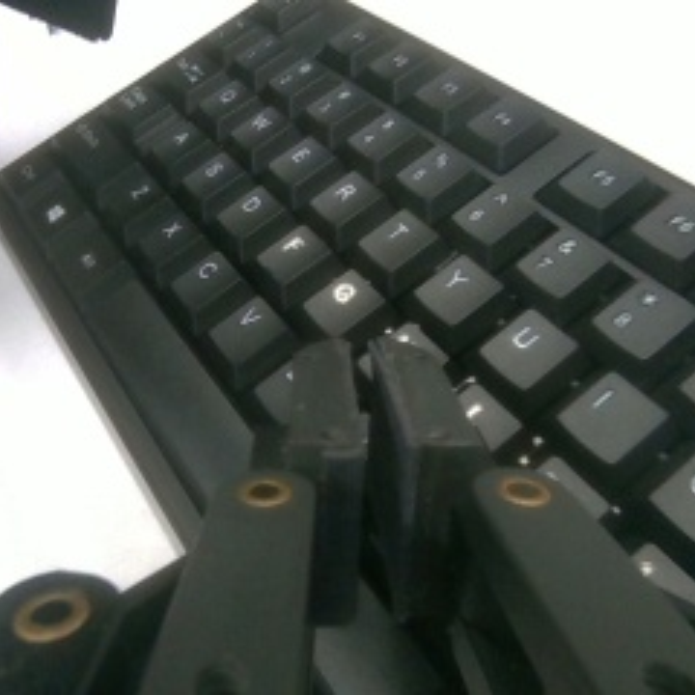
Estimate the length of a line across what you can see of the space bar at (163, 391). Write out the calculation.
Real span ≈ 1.8 cm
Edges: (137, 409), (205, 365)
Span in pixels = sqrt((205 - 137)^2 + (409 - 365)^2) = 81 px
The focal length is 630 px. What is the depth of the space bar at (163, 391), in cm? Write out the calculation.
Distance from the camera = focal length * real span / span in pixels = 630 * 1.8 / 81 = 14.0 cm
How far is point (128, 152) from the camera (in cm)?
18.1
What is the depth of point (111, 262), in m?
0.159
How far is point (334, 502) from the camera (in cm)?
7.1
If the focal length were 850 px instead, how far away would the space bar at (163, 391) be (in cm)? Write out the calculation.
Distance from the camera = focal length * real span / span in pixels = 850 * 1.8 / 81 = 18.9 cm
